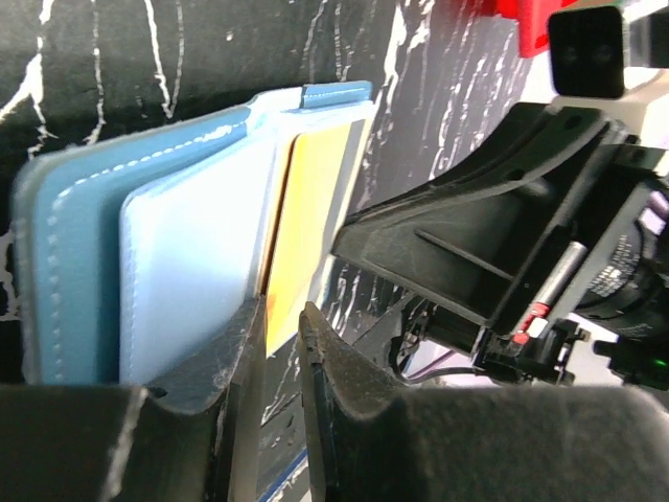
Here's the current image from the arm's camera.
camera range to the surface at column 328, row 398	7 centimetres.
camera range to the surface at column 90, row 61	8 centimetres.
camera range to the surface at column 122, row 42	8 centimetres.
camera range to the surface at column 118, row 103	9 centimetres.
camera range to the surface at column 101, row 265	8 centimetres.
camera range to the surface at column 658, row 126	22 centimetres.
